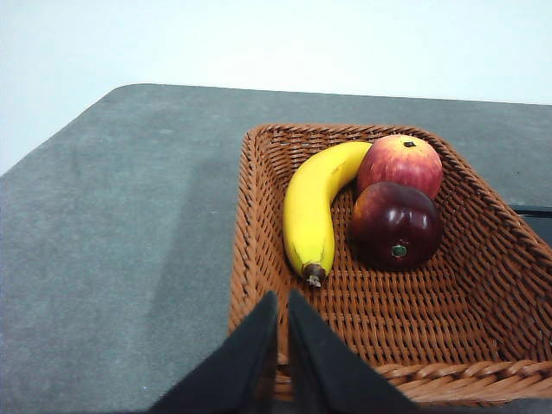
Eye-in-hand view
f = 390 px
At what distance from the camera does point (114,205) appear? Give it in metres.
It's about 0.374 m away.
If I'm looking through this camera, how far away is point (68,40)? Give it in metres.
0.656 m.
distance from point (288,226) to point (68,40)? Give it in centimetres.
I get 58.4 cm.
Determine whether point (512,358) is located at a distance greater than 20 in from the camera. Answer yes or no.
No
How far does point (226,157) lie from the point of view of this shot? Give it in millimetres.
About 473 mm.
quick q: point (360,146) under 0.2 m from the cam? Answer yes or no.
No
